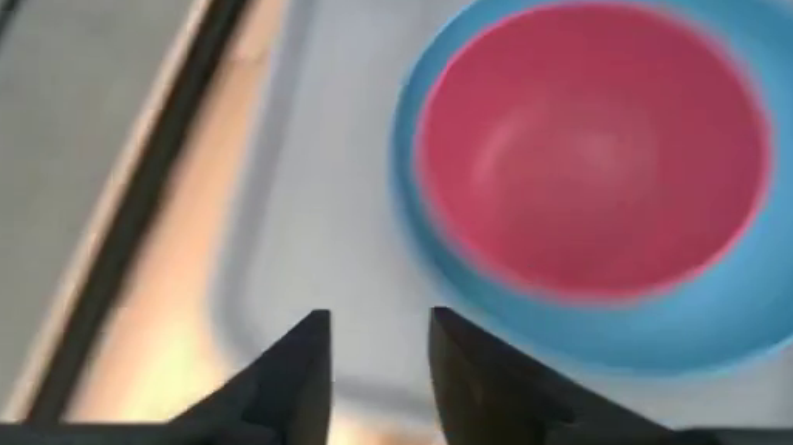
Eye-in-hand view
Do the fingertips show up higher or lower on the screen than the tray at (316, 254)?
lower
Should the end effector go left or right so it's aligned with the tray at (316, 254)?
left
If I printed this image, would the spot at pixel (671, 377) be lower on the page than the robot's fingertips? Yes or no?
yes
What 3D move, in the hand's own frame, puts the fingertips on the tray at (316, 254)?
2.6 cm to the left, 6.2 cm down, 20.8 cm forward
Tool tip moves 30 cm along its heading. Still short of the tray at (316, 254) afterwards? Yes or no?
no
